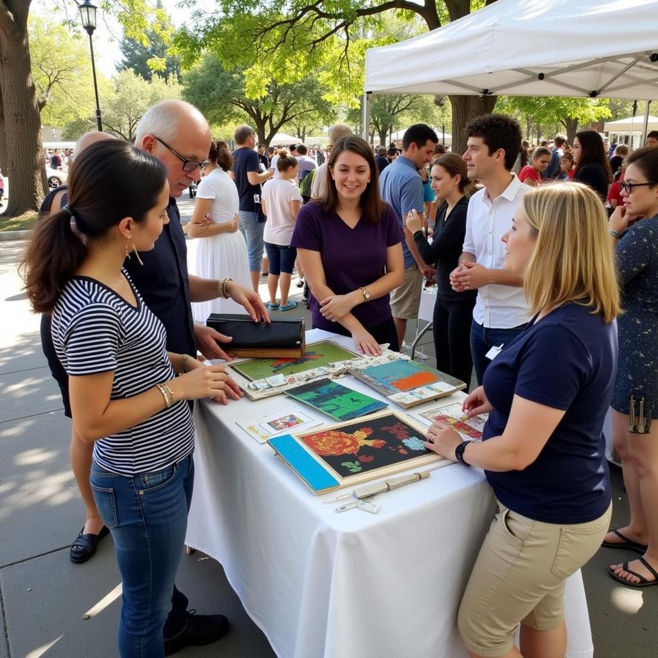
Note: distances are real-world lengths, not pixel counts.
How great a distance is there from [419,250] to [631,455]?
5.38 feet

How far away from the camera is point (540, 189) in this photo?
1.38 meters

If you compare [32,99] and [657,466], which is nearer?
[657,466]

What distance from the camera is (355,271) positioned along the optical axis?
247 centimetres

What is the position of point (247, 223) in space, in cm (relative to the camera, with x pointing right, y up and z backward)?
(-107, 137, -685)

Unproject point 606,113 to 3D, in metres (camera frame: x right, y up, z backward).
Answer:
(9.55, 7.41, -18.03)

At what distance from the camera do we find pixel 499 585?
4.48 feet

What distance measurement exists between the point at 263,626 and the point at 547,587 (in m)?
0.94

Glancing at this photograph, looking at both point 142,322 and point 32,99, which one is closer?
point 142,322

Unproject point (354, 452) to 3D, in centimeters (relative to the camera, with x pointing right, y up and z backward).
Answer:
(7, -35, -150)

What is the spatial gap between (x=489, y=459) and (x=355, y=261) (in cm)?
134

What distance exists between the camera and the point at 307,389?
190cm

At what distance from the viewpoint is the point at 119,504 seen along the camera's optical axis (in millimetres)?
1431

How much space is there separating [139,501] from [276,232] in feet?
16.6

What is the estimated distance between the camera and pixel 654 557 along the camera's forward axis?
2416mm

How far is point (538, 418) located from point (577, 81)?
6.64 metres

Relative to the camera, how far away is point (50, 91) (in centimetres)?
2752

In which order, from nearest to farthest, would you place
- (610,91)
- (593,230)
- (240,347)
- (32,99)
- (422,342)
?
1. (593,230)
2. (240,347)
3. (422,342)
4. (610,91)
5. (32,99)

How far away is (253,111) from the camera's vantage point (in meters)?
29.7

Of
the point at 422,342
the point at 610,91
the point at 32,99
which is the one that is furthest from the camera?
the point at 32,99

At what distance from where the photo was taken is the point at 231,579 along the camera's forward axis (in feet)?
6.55

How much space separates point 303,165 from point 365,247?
847 centimetres

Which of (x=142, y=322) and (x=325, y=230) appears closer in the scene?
(x=142, y=322)
